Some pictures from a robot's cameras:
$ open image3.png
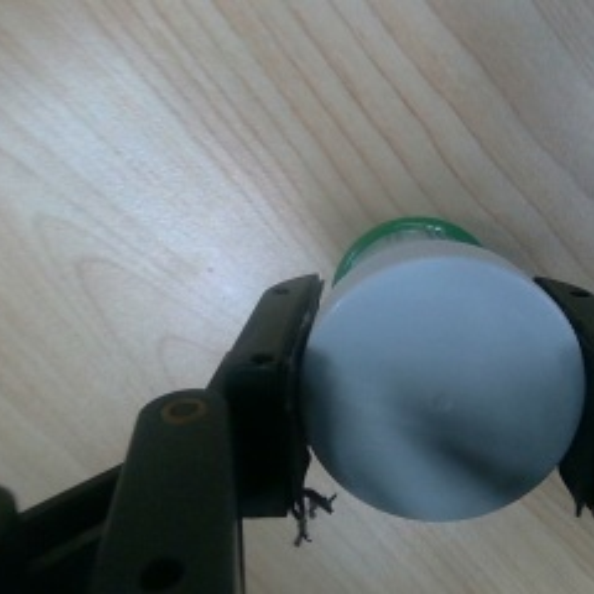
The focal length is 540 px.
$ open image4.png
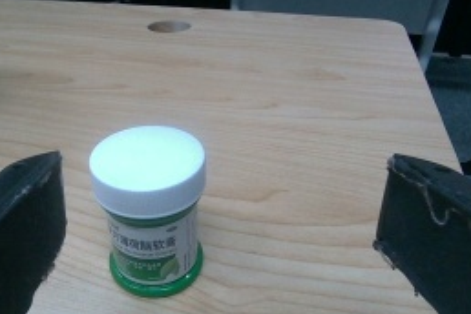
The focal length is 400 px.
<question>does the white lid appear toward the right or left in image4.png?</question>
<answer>Left</answer>
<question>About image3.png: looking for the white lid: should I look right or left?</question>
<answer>Right</answer>
